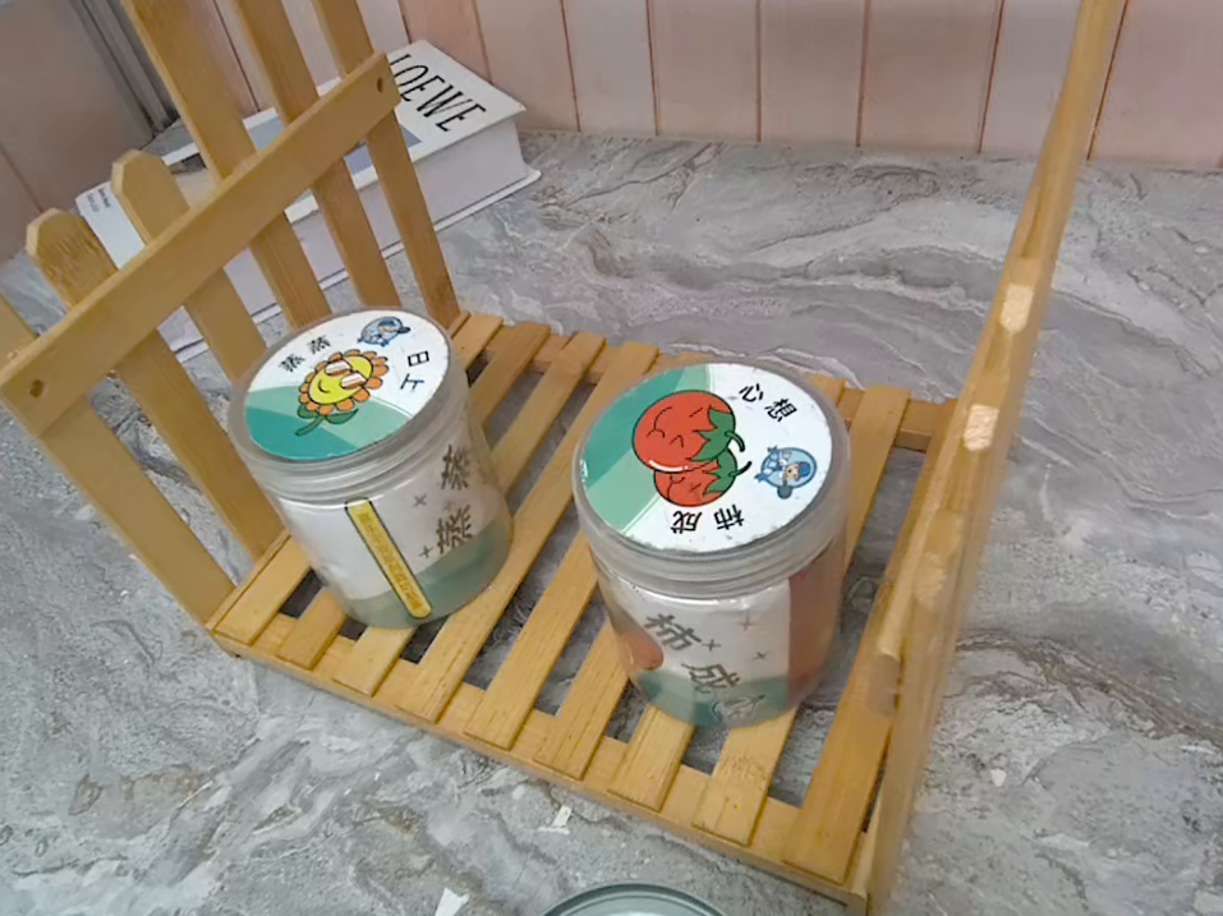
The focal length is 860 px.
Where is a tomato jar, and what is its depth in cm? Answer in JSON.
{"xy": [712, 460], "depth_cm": 25.8}
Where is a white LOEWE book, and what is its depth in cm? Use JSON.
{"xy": [456, 115], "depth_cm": 56.3}
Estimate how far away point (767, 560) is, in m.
0.239
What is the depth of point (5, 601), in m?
0.434
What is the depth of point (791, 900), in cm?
28.8
